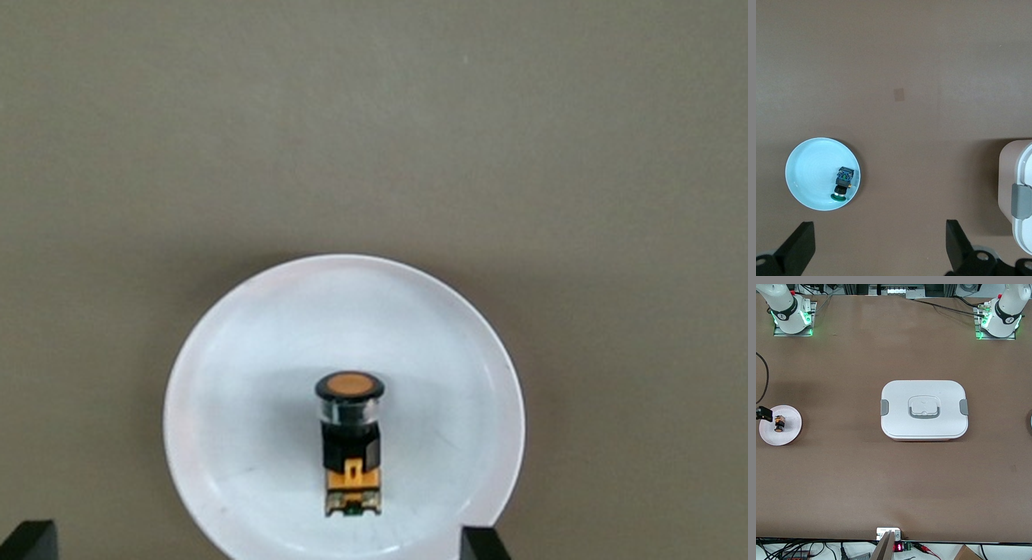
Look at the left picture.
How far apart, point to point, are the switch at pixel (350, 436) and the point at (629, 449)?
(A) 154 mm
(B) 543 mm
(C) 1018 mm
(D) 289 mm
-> (A)
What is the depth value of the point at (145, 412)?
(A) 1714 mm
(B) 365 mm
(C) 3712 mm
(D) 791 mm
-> (B)
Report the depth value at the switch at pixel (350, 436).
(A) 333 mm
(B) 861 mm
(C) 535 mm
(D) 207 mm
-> (A)
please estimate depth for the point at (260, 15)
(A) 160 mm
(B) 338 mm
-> (B)
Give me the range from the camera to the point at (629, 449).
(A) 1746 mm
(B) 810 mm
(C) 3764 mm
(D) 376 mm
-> (D)
